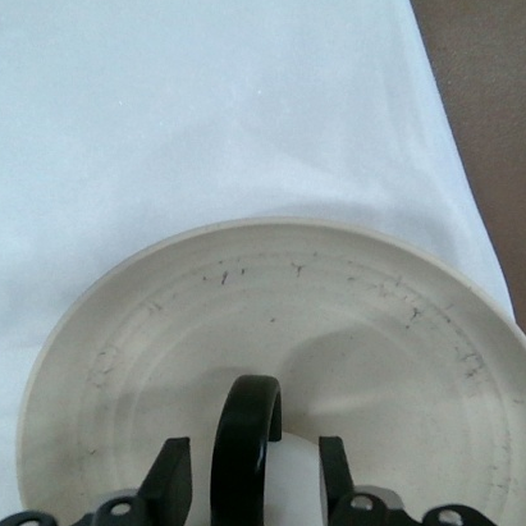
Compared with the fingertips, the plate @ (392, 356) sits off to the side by 5.3cm to the right.
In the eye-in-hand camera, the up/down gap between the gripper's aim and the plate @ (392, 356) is 2.7cm up.
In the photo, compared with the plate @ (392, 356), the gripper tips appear lower.
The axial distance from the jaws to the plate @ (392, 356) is 3.5cm.
